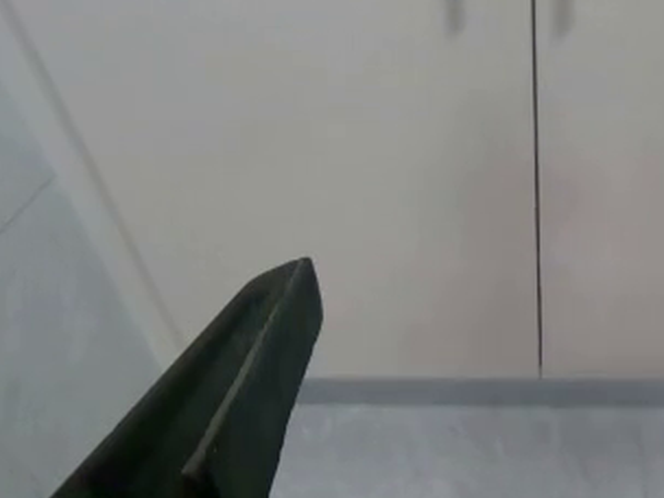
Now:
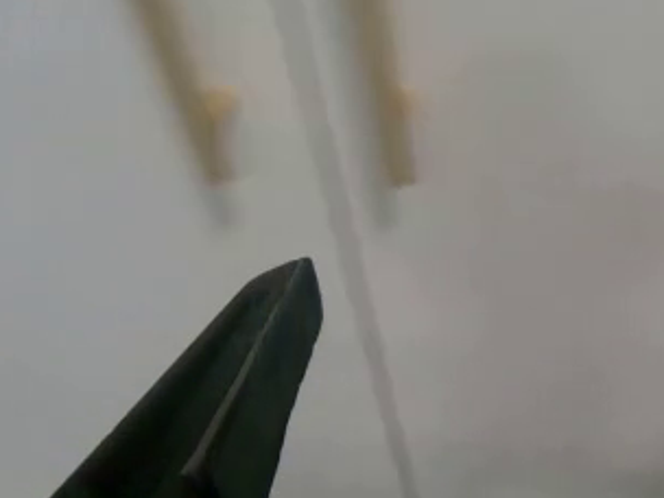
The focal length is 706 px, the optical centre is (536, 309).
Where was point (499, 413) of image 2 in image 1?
[619, 177]
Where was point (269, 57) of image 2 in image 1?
out of view
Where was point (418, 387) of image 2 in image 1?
[569, 154]
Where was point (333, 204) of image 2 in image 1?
[545, 1]
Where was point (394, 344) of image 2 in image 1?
[561, 114]
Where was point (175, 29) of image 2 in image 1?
out of view
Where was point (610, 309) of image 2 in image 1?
out of view
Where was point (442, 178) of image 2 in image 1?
out of view
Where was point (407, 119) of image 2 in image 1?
out of view
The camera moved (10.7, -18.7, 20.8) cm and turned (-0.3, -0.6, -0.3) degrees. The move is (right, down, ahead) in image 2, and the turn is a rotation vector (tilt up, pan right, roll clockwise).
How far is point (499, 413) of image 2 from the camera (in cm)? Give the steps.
In image 1: (619, 177)
Lens distortion: small
Without the rotation = (619, 177) rotated by (0.3, 0.6, 0.3) degrees = (627, 173)
Parallax in y = 173 - 413 = -240 px
Pixels from centre = 173 - 309 = -136 px
Depth = (focal length × move down - pixels from centre × move ahead) / parallax = (706 × (-18.7) - (-136) × 20.8) / (-240) = (-13202.2 - (-2828.8)) / (-240) = -10373.4 / (-240) = 43.2 cm
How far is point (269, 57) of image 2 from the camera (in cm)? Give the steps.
In image 1: out of view, so can't triangulate
Depth by eye ≈ 27.1 cm
